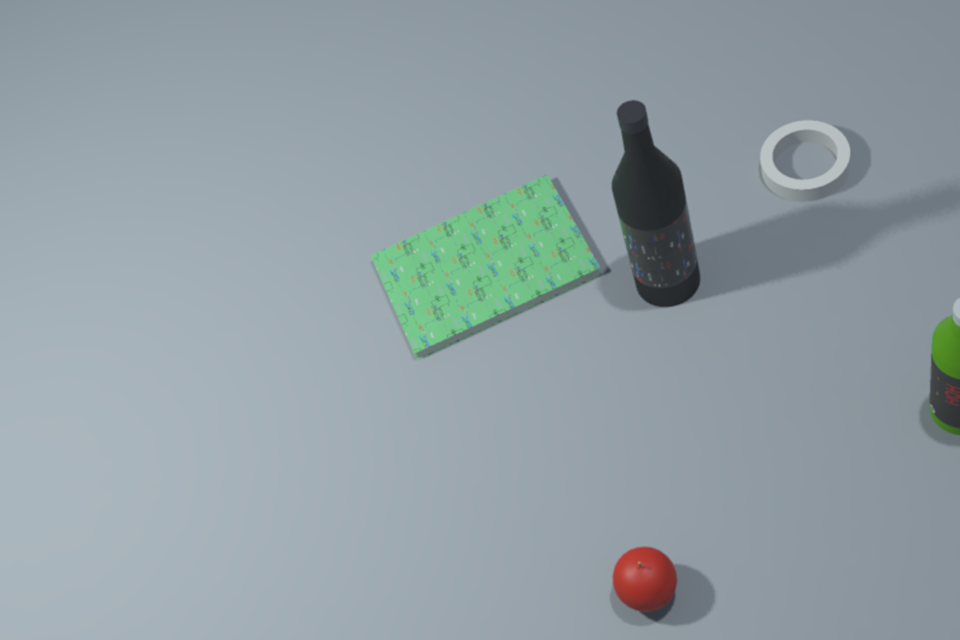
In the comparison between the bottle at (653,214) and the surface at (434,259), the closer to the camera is the bottle at (653,214).
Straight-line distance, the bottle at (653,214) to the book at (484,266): 0.3 metres.
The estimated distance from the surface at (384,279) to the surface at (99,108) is 0.6 metres.
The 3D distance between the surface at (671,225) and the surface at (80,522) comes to 0.8 metres.
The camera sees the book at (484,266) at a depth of 1.8 metres.
